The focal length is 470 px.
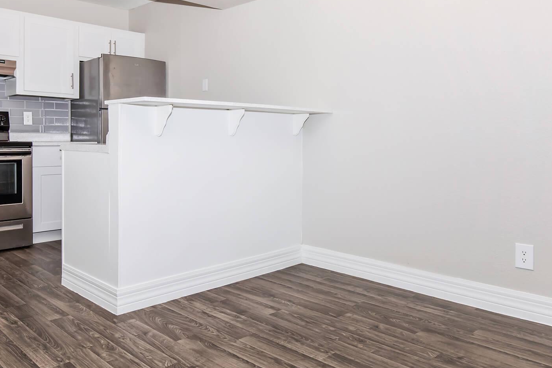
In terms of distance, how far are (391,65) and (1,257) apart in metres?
3.24

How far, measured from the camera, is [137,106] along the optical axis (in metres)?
2.49

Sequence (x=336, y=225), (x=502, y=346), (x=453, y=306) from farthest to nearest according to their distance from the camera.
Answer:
(x=336, y=225) → (x=453, y=306) → (x=502, y=346)

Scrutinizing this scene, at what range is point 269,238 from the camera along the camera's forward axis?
11.3 feet

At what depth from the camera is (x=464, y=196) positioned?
297 centimetres

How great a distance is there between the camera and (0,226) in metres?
3.69

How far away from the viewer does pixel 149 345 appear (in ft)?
6.96

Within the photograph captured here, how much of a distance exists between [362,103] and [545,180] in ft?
3.81

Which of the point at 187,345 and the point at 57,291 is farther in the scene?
the point at 57,291

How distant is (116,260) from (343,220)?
1681 millimetres

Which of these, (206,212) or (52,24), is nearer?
(206,212)

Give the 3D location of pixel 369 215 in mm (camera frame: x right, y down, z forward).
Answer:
(614, 205, 3379)

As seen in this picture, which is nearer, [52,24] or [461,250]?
[461,250]

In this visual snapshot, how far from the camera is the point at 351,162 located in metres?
3.45

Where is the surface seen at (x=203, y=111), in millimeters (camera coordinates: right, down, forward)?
(-447, -446, 2840)

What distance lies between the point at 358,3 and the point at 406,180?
1.25 metres

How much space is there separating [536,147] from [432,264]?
35.2 inches

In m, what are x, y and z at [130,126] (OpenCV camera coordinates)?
(-0.78, -0.31, 2.46)

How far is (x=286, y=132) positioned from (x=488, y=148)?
1.30m

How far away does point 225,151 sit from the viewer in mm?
3044

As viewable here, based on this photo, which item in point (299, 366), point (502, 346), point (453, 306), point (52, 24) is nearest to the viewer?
point (299, 366)

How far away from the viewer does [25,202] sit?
3838 millimetres

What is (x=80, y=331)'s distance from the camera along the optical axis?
2.23 meters
